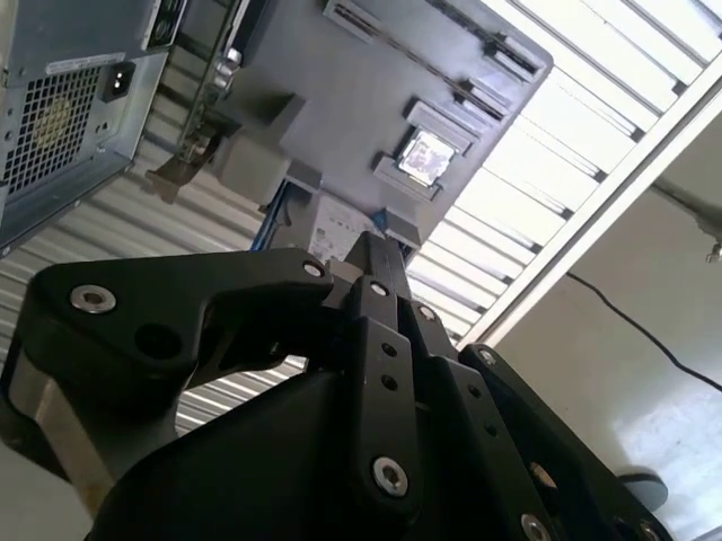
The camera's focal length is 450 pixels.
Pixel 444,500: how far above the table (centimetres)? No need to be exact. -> 31
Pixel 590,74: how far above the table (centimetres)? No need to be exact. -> 0
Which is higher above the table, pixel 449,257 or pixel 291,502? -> pixel 291,502
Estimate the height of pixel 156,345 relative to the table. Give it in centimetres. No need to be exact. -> 30
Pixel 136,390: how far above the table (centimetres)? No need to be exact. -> 31
